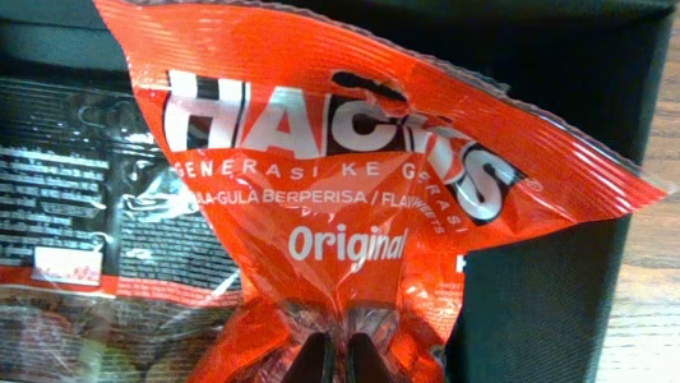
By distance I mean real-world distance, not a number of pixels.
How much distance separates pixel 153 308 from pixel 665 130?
0.698ft

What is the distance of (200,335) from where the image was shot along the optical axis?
0.143 m

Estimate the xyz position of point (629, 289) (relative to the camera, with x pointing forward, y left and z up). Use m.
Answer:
(0.184, -0.130, -0.044)

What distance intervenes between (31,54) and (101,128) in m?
0.029

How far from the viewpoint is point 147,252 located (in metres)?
0.140

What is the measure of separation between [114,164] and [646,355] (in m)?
0.242

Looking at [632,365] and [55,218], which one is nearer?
[55,218]

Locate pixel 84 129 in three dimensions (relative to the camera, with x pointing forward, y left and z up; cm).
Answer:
(13.4, 8.3, 2.0)

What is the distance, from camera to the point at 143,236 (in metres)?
0.139

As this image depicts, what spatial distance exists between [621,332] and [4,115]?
26.0cm

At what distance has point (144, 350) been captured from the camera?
0.465 feet

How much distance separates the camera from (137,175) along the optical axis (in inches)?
5.39

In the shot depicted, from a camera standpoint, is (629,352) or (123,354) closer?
(123,354)

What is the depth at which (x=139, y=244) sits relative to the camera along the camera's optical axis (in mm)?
139

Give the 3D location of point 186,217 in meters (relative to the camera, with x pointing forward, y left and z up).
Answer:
(0.139, 0.052, -0.009)

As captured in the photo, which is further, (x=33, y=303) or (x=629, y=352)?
(x=629, y=352)

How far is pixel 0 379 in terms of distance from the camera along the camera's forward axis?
0.135 meters

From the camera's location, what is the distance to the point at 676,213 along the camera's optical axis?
18.0 centimetres

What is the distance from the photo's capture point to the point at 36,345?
136 mm

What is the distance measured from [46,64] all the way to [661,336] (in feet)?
0.894
